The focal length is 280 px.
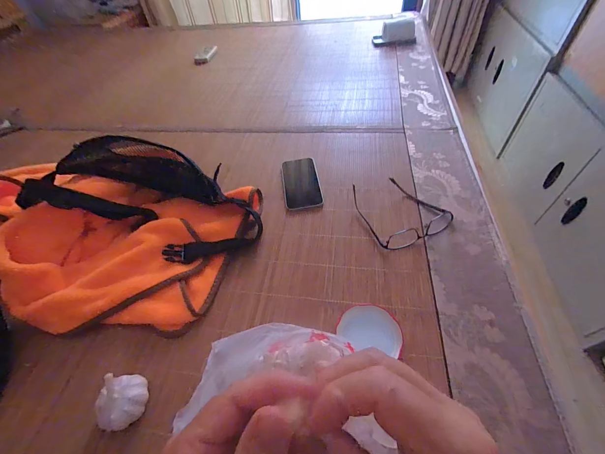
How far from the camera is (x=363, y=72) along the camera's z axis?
908mm

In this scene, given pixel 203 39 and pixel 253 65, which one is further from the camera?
pixel 203 39

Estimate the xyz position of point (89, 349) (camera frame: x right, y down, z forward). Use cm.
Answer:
(-29.7, 17.1, 39.1)

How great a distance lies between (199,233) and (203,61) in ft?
3.075

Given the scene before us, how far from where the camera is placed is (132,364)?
37.3 centimetres

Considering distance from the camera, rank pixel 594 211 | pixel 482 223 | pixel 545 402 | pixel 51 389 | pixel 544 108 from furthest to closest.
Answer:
pixel 544 108
pixel 594 211
pixel 482 223
pixel 51 389
pixel 545 402

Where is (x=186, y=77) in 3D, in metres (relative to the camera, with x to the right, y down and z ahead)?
(-0.426, -0.546, 1.025)

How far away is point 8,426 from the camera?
341 mm

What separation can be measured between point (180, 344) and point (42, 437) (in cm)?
17.3

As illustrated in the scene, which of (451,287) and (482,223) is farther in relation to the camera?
(482,223)

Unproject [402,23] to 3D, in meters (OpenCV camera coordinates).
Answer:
(0.351, -0.716, 0.988)

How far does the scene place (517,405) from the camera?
0.308 metres

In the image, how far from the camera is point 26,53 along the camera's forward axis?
1.427 metres

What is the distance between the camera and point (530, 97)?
42.80 inches

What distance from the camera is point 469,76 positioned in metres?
1.628

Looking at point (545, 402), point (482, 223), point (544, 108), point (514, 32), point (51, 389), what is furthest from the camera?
point (514, 32)

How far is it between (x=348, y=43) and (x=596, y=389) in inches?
51.47

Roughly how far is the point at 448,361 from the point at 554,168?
3.105 ft

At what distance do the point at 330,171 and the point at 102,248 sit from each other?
1.445ft

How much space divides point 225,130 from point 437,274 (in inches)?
23.72

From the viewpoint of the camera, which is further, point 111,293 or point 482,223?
point 482,223

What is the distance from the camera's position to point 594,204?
2.522ft

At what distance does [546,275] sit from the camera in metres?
0.927
